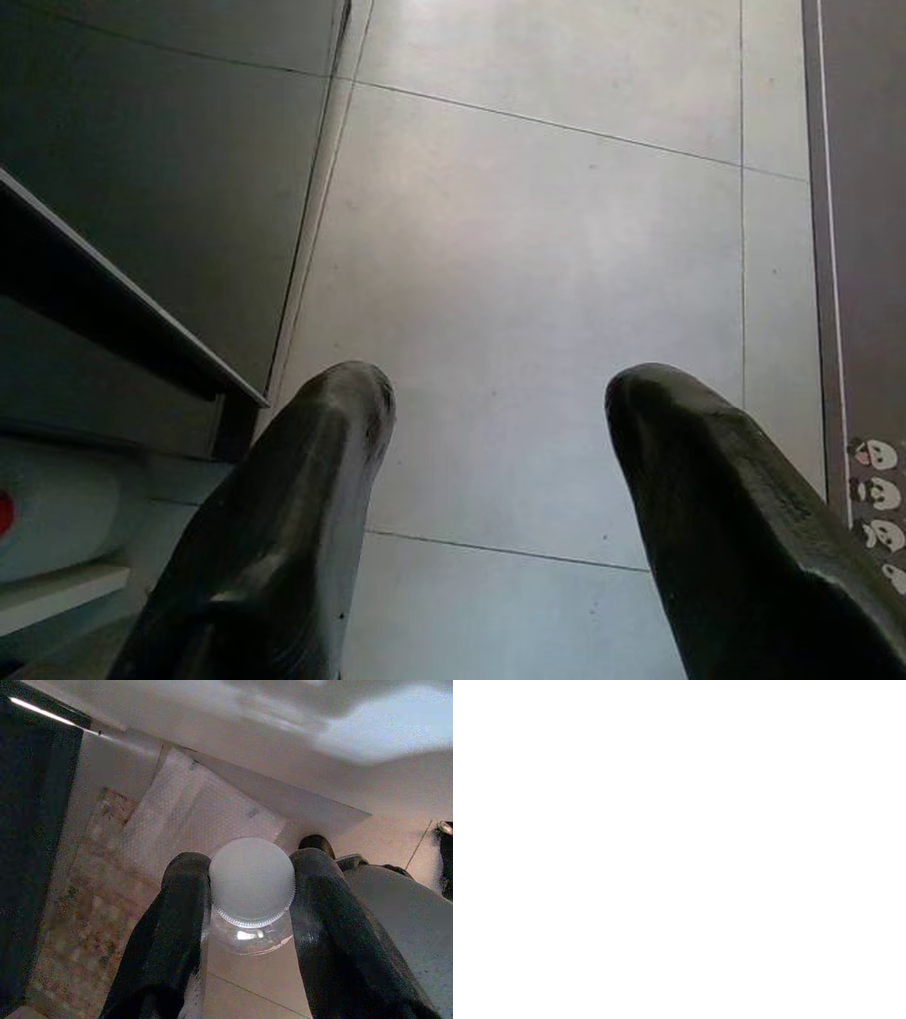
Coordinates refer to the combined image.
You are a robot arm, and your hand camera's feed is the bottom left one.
**Let me know the depth of pixel [225, 886]. (Unit: cm)**
8.7

**Estimate depth: the bottle at [251, 885]. (Unit: cm)**
8.7

**Tell me which of pixel [181, 819] and pixel [100, 975] is more distant from the lens.**
pixel [100, 975]

**which of pixel [244, 862] and pixel [167, 849] does the camera see from farther away**
pixel [167, 849]

